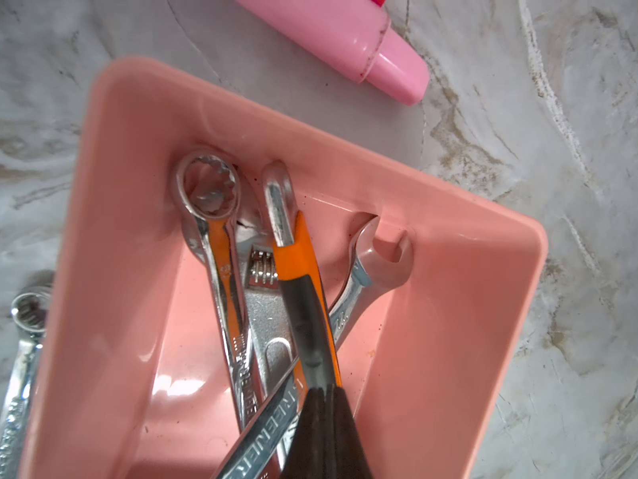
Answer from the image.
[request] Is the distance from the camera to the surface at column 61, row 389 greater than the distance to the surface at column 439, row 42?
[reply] No.
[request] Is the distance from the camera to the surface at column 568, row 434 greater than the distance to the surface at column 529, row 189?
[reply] Yes.
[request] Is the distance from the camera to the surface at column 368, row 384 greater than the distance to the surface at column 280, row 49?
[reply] Yes.
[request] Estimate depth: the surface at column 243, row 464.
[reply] Its depth is about 109 millimeters.
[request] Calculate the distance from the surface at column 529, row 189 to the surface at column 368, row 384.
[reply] I get 178 millimeters.
